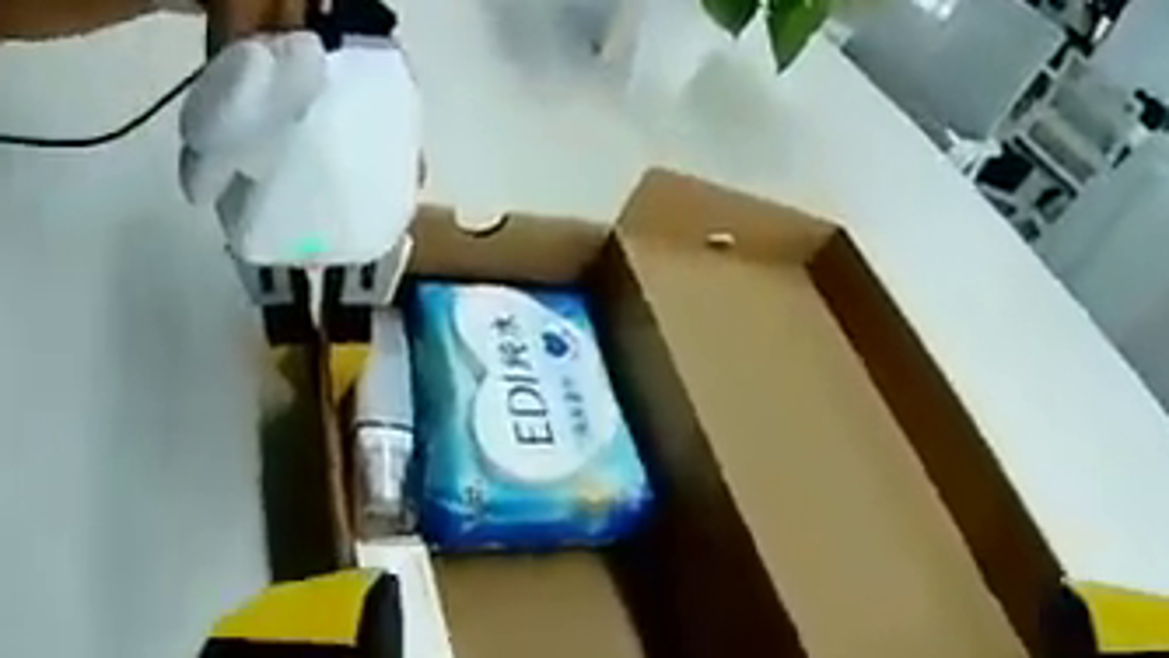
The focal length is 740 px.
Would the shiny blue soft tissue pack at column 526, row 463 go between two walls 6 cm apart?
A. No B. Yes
A
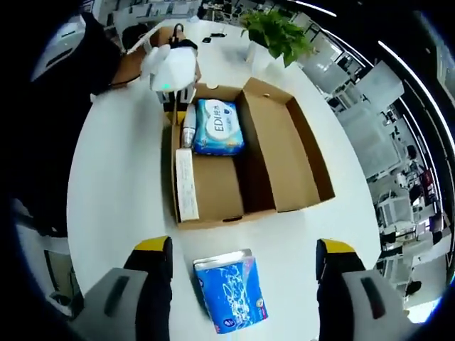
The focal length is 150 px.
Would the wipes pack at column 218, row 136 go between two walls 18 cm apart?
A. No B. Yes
B
